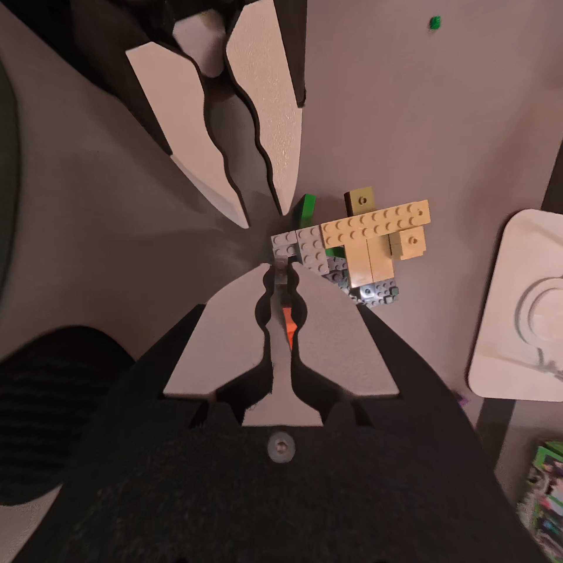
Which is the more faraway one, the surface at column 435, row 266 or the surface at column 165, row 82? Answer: The surface at column 435, row 266.
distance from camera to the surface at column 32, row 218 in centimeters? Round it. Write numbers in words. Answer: Twenty-one centimetres.
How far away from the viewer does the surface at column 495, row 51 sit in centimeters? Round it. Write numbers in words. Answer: Twenty-four centimetres.
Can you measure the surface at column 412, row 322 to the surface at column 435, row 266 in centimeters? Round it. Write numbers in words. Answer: Seven centimetres.
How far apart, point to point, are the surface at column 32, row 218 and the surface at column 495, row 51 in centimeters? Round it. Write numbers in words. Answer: Forty-eight centimetres.
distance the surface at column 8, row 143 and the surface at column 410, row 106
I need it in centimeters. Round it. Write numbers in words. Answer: Thirty-seven centimetres.
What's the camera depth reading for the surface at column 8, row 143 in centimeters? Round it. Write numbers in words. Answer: Twenty centimetres.
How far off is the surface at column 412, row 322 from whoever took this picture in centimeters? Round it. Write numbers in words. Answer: Twenty-seven centimetres.
